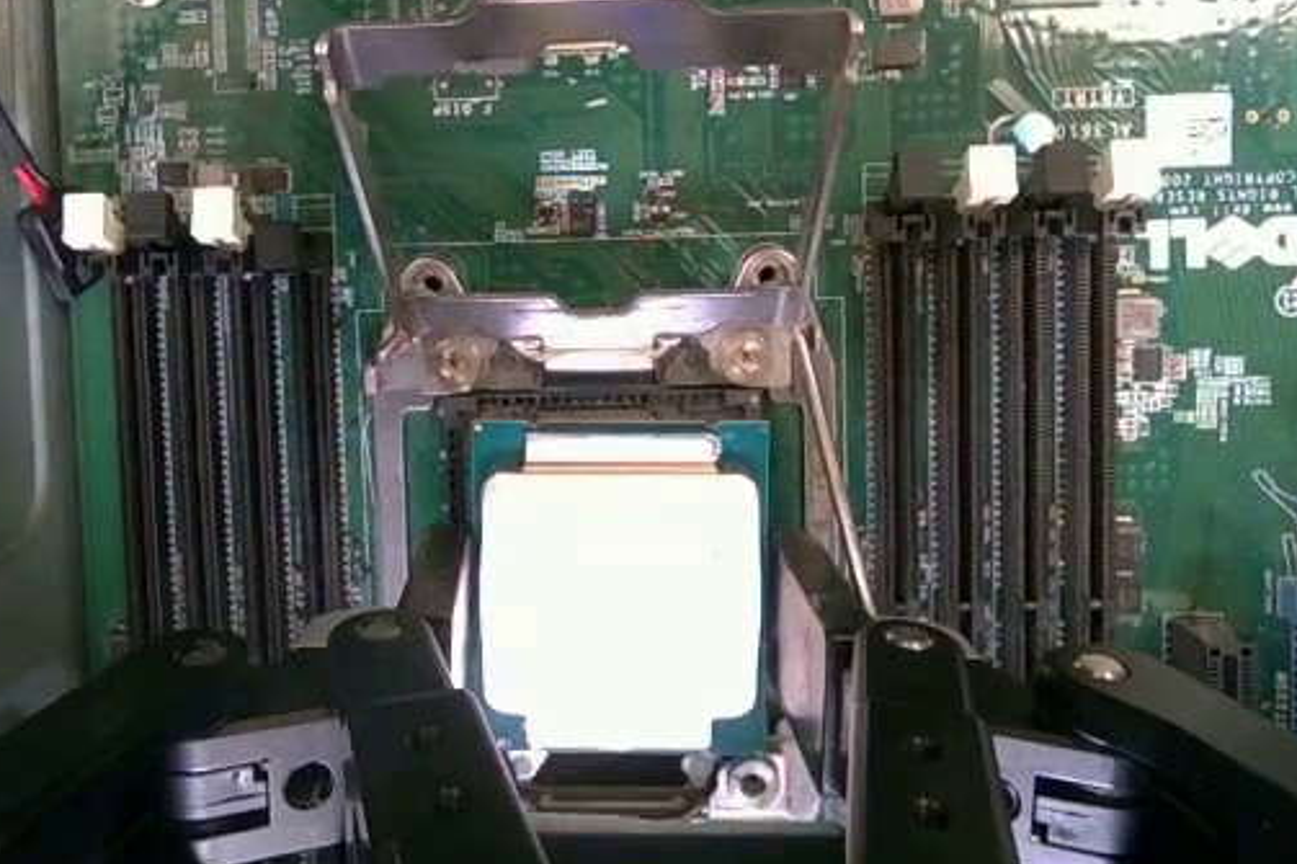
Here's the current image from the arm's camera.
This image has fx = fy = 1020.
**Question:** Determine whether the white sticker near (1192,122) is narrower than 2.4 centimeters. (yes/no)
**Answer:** Yes.

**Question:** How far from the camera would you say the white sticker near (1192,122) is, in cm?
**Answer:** Roughly 16 centimeters from the viewpoint.

